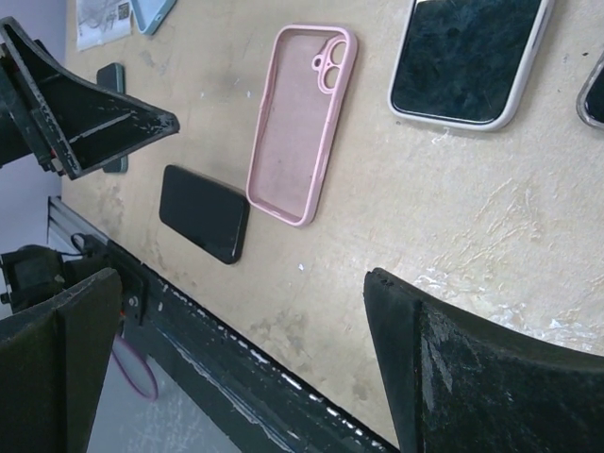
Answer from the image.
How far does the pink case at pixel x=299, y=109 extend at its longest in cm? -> 15.5 cm
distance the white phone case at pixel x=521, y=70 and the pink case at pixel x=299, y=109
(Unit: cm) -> 16.0 cm
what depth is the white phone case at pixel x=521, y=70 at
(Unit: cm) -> 21.1 cm
